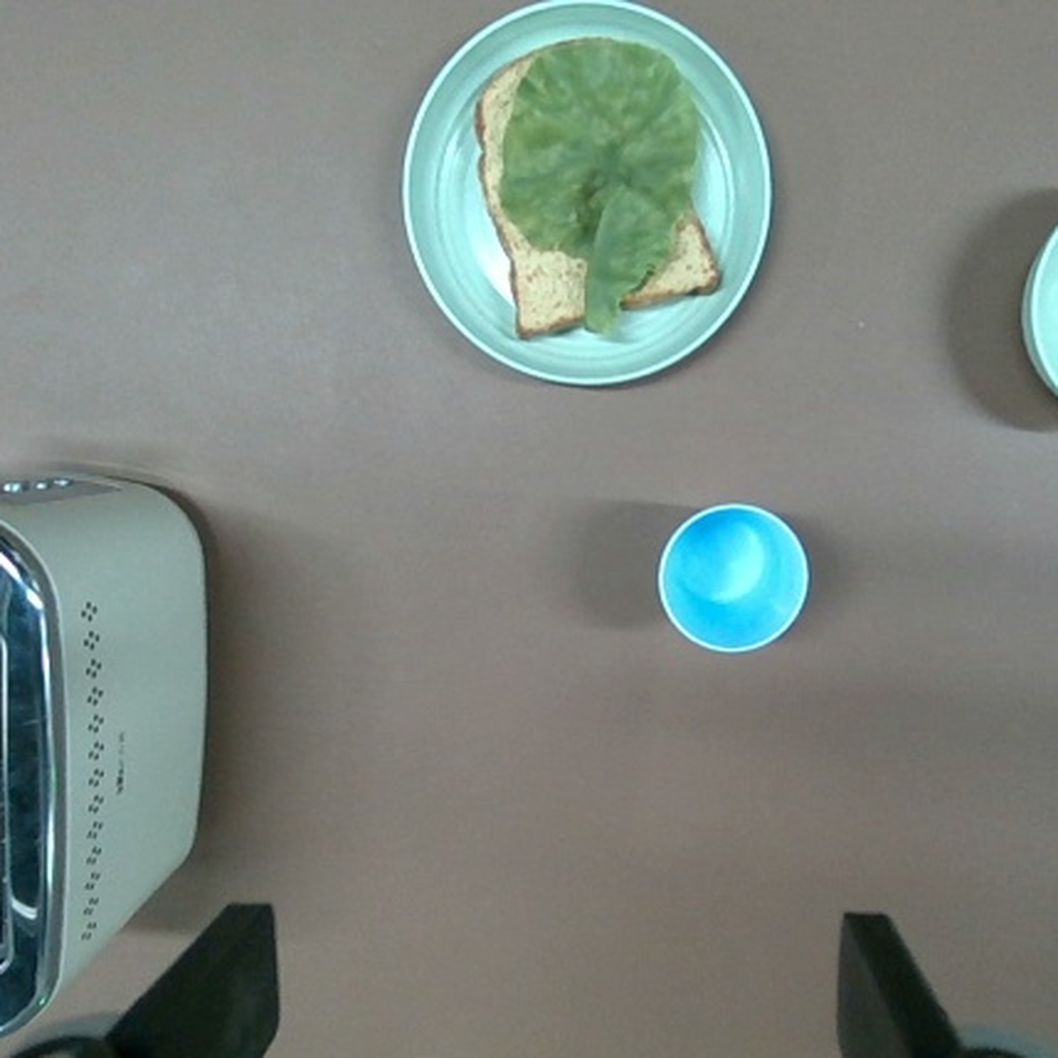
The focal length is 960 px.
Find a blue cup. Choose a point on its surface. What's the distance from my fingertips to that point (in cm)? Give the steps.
Where the fingertips would meet: at (559, 963), depth ≈ 16.4 cm
Blue cup: at (736, 565), depth ≈ 57.5 cm
Forward = object depth − fingertip depth = 57.5 − 16.4 = 41.1 cm
Right of the fingertips ≈ 8.0 cm
Down from the fingertips ≈ -8.4 cm
Total distance = √(forward² + right² + down²) = √(41.1² + 8.0² + (-8.4)²) = 42.7 cm
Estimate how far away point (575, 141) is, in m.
0.502
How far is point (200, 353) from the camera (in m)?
0.549
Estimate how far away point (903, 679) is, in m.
0.592
